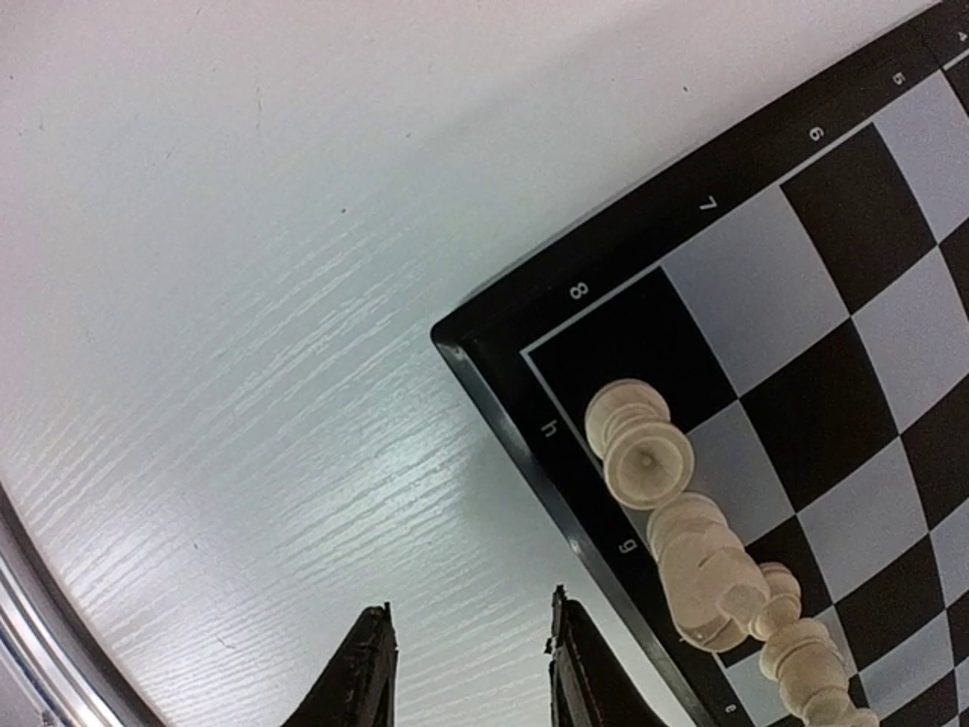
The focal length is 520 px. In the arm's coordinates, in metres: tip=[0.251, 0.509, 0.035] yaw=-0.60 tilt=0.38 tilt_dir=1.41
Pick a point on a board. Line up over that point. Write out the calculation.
Board: at (778, 280)
Going straight down, the gripper lands at: (492, 554)
Error right in the picture ≈ 0.060 m
Error up in the picture ≈ 0.068 m
Picture right, in the arm's axes = (cos(yaw), sin(yaw)) = (cos(-0.60), sin(-0.60)) = (0.825, -0.565)
Picture up, in the arm's axes = (-sin(yaw), cos(yaw)) = (0.565, 0.825)
Move = error right * picture right + error up * picture up = 0.060 * (0.825, -0.565) + 0.068 * (0.565, 0.825) = (0.088, 0.022) m
Target = tip + move = (0.251, 0.509) + (0.088, 0.022) = (0.339, 0.531) m
Distance to move = sqrt(0.088^2 + 0.022^2) = 0.091 m
Lined up already (within 0.02 m)? 0.091 >= 0.02, so no
